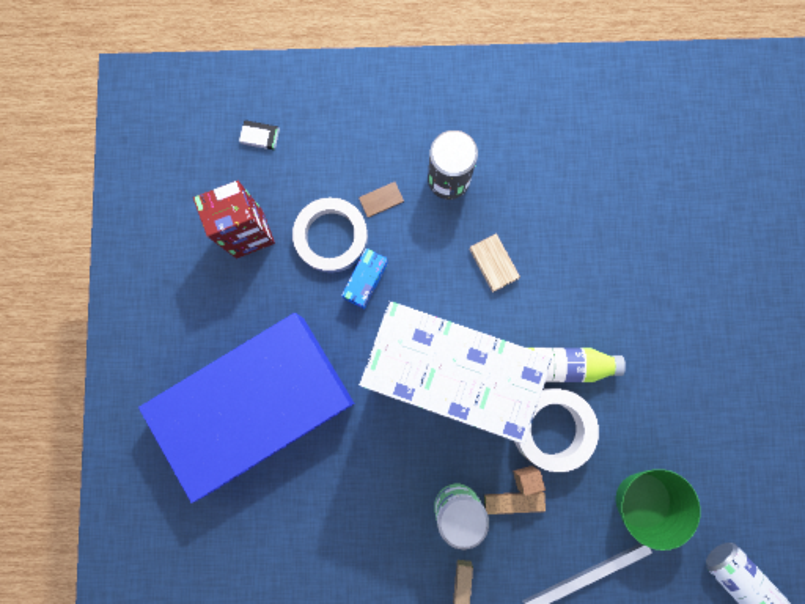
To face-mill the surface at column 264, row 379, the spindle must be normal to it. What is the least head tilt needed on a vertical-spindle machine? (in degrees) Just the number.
0
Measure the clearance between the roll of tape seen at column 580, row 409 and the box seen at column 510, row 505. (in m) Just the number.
0.035
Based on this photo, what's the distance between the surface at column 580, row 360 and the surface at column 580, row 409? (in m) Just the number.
0.069
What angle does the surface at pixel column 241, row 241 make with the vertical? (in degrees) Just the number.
0
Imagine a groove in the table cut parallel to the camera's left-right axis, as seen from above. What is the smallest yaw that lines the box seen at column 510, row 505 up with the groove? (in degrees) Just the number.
3
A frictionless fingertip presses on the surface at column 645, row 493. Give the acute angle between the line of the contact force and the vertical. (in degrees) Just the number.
0
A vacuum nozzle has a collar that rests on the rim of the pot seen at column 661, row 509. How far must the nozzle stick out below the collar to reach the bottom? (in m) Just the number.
0.069
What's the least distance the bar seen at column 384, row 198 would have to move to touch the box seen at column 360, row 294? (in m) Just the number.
0.056
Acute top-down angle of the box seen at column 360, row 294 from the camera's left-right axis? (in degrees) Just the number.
64
